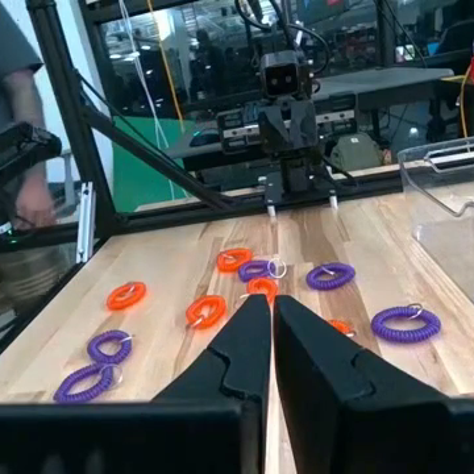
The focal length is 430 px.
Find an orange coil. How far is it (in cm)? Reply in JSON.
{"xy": [199, 321], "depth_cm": 46.1}
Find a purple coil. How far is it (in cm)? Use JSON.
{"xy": [410, 336], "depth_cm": 37.1}
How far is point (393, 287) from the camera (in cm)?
45.5
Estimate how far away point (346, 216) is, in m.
0.674
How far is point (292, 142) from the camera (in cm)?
54.5
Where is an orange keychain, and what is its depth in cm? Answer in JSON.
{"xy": [232, 257], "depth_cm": 60.3}
